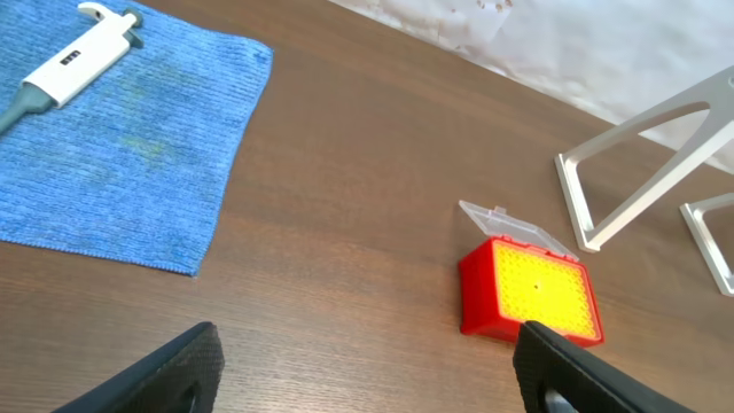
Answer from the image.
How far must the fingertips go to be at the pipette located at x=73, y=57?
approximately 40 cm
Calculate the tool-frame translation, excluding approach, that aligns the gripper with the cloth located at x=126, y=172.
22 cm to the left / 4 cm down
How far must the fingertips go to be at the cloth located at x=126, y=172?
approximately 31 cm
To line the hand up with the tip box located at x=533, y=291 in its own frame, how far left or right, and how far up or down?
15 cm to the right / 15 cm down
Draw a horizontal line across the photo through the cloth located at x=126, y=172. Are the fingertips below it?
yes
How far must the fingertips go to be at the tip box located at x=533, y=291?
approximately 30 cm
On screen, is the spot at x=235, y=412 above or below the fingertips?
below
